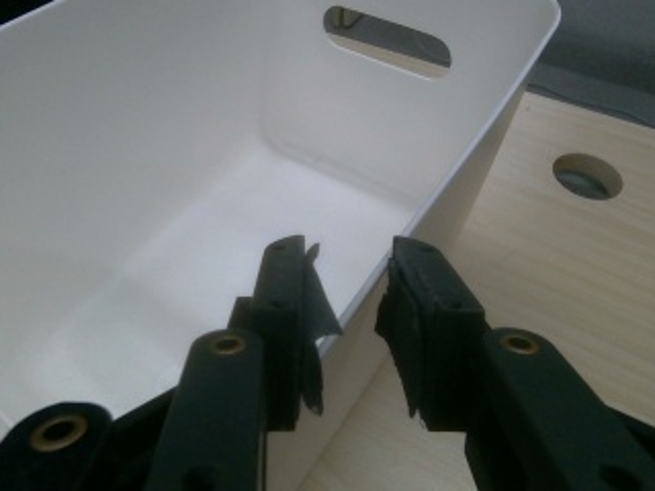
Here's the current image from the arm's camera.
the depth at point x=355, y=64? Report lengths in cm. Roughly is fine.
27 centimetres.
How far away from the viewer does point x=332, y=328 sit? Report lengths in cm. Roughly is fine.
9 centimetres.
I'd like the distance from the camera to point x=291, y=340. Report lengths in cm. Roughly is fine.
7 centimetres.
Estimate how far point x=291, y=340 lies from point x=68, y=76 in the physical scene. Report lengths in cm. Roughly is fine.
20 centimetres.
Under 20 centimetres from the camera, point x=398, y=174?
No.
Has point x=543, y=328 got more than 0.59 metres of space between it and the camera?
No.
